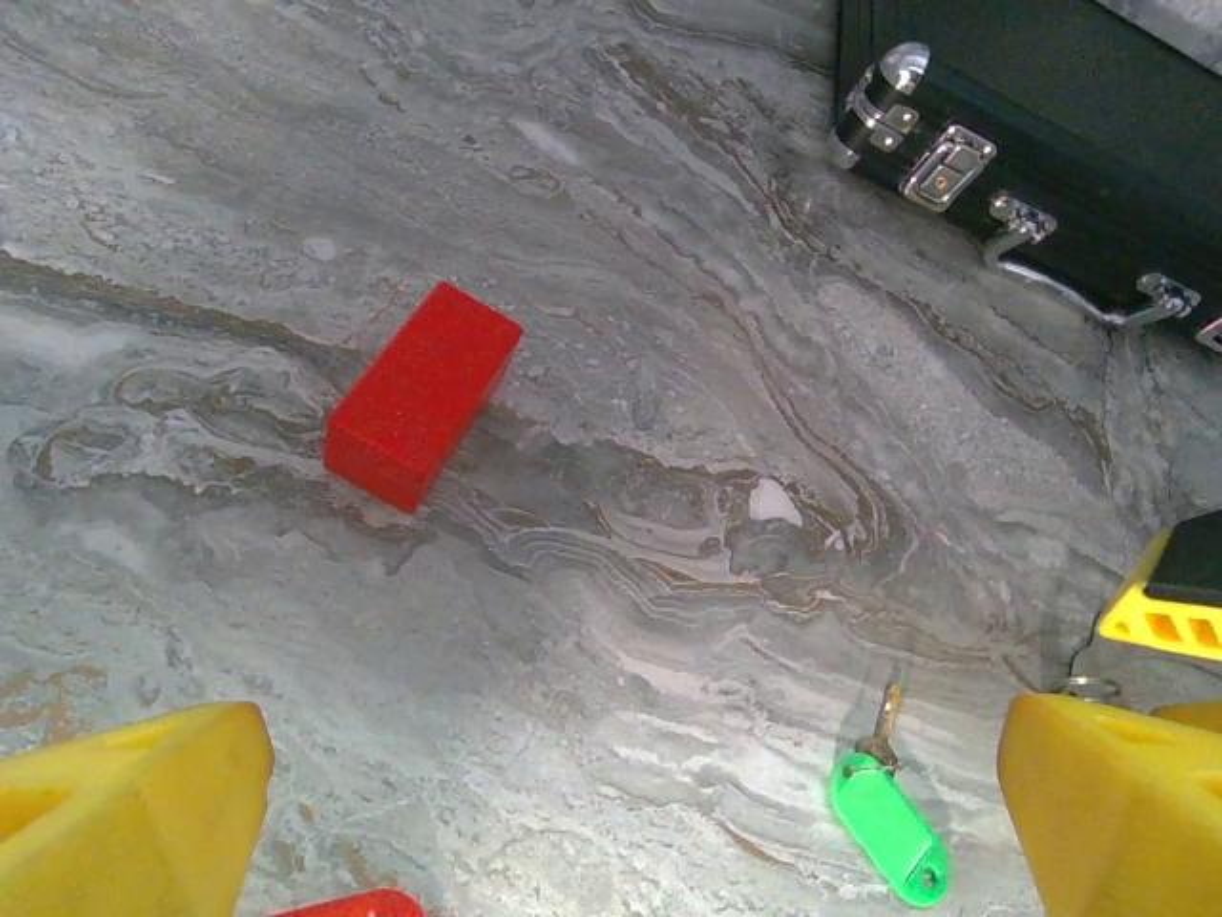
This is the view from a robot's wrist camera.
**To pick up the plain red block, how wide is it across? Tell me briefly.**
Looks like 3.1 cm.

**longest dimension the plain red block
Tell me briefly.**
I'd put the plain red block at 6.5 cm.

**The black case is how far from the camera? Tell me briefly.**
34.2 cm or so.

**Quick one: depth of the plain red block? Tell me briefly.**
20.6 cm from the camera.

